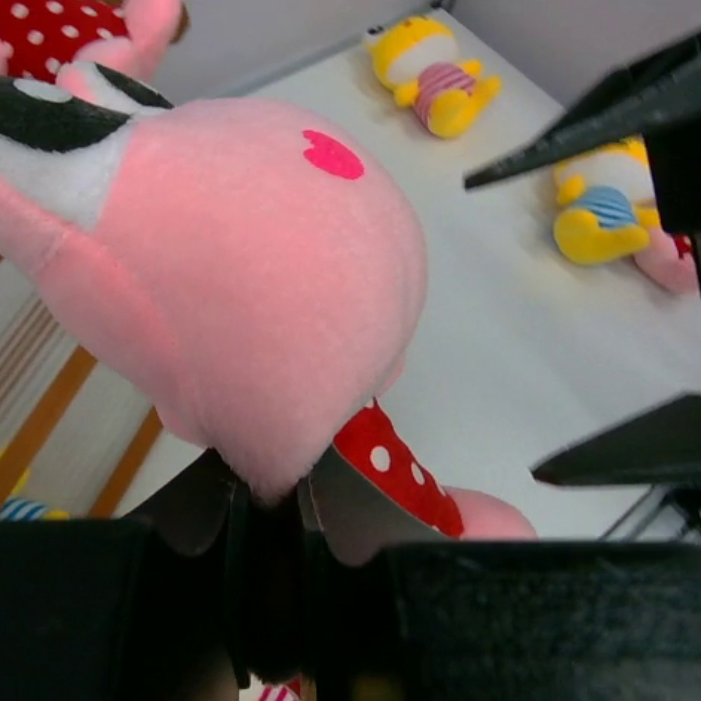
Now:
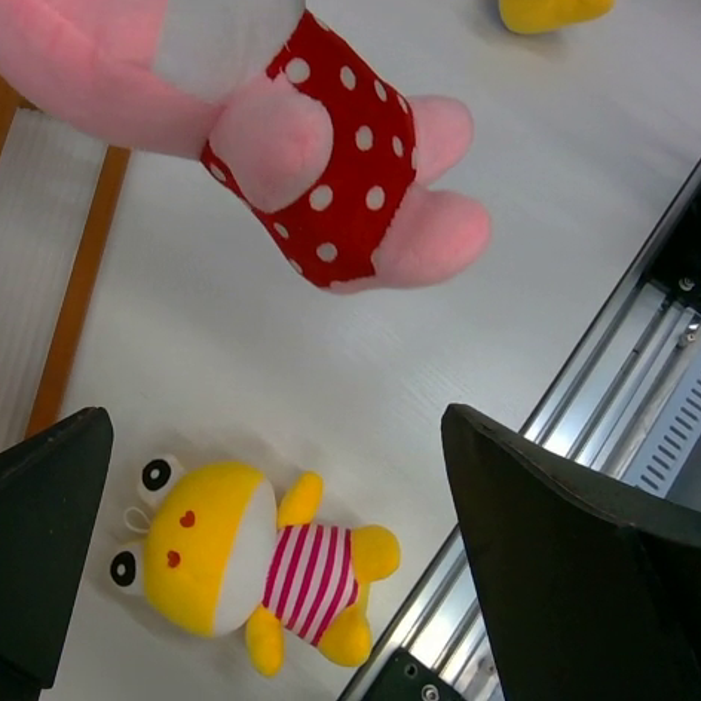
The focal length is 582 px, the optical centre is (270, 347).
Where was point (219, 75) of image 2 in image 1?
hidden
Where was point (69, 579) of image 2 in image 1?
on the gripper
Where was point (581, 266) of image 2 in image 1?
hidden
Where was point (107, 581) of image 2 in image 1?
hidden
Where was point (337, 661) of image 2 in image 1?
out of view
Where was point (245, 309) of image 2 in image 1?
hidden
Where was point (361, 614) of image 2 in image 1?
out of view
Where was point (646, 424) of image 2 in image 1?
hidden
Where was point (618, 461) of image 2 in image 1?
hidden
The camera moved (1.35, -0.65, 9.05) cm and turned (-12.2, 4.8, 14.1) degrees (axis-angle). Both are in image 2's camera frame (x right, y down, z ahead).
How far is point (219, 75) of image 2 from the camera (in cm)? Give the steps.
In image 1: hidden, so can't triangulate
Depth ≈ 17.2 cm
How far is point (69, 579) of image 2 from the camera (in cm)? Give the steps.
In image 1: it moves with the camera, so can't triangulate
Depth ≈ 12.1 cm
